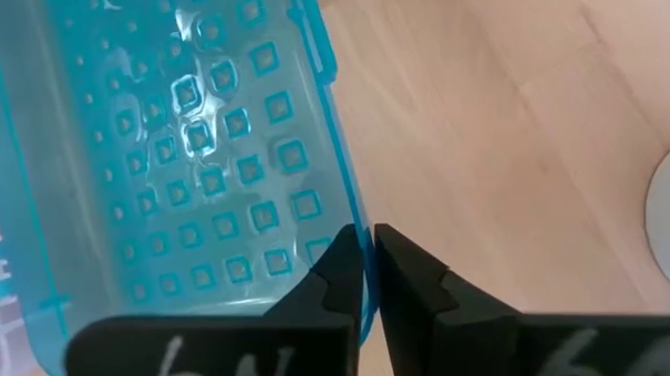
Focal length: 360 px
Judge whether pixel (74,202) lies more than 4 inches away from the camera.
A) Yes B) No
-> A)
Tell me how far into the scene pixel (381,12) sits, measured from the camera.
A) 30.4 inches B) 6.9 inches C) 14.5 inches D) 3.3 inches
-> B)
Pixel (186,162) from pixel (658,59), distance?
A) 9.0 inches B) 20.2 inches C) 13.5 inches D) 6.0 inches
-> A)
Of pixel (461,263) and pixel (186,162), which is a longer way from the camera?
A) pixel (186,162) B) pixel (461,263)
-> B)
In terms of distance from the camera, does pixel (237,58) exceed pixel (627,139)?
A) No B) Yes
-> A)
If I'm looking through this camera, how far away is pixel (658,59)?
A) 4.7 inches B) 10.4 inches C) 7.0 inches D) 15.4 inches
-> C)
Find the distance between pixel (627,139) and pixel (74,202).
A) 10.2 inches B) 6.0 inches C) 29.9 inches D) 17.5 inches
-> A)
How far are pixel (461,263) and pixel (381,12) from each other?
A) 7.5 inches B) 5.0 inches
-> B)
